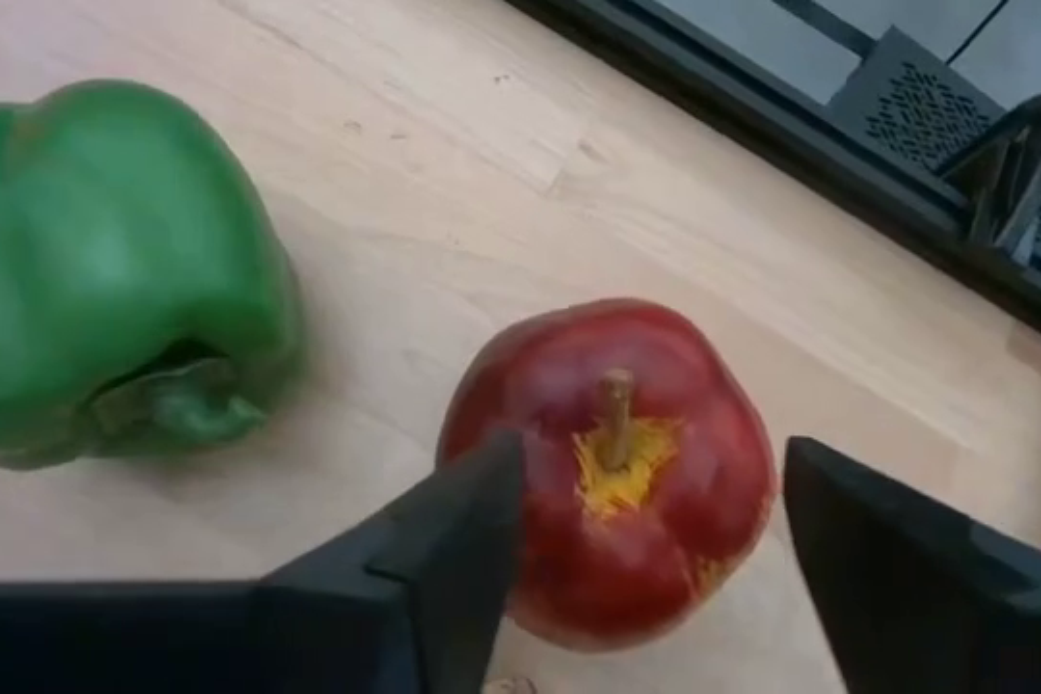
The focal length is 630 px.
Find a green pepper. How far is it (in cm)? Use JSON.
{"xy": [143, 320], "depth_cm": 12.2}
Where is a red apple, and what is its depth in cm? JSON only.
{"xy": [602, 376], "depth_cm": 12.0}
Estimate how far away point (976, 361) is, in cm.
24.0
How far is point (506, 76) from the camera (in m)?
0.232
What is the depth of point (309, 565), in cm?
6.2
